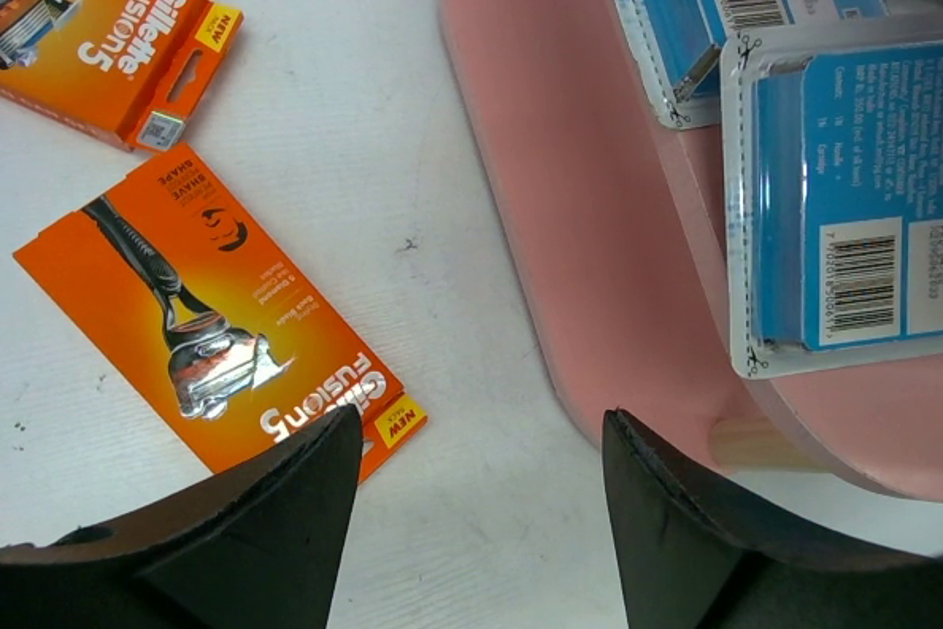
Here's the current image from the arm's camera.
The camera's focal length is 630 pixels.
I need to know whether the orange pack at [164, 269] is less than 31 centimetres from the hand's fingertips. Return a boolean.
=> True
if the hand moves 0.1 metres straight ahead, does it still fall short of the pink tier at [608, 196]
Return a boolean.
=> True
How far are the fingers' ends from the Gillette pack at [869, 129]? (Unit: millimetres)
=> 137
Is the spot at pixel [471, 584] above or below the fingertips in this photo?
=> Below
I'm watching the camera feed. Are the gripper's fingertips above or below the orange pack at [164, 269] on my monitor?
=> Below
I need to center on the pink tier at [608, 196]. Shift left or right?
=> right
